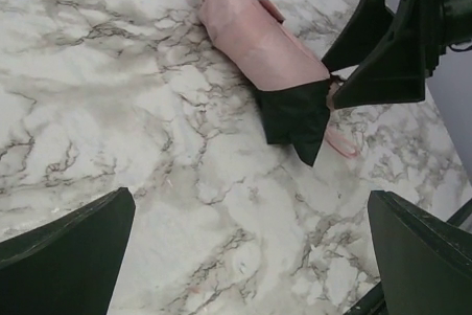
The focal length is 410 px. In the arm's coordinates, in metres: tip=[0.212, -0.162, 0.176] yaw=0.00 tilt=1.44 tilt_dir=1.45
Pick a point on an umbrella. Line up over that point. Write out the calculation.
Umbrella: pixel (262, 46)
Going straight down, the gripper lands at: (86, 277)
Offset right in the picture ≈ 0.096 m
Offset up in the picture ≈ 0.216 m
Picture right, in the arm's axes = (cos(yaw), sin(yaw)) = (cos(0.00), sin(0.00)) = (1.000, 0.000)
Picture up, in the arm's axes = (-sin(yaw), cos(yaw)) = (0.000, 1.000)
Move = offset right × picture right + offset up × picture up = 0.096 × (1.000, 0.000) + 0.216 × (0.000, 1.000) = (0.096, 0.216) m
Target = tip + move = (0.212, -0.162) + (0.096, 0.216) = (0.308, 0.054) m
Length of the move = √(0.096² + 0.216²) = 0.236 m
Lined up before the move (within 0.02 m)? 0.236 ≥ 0.02, so no
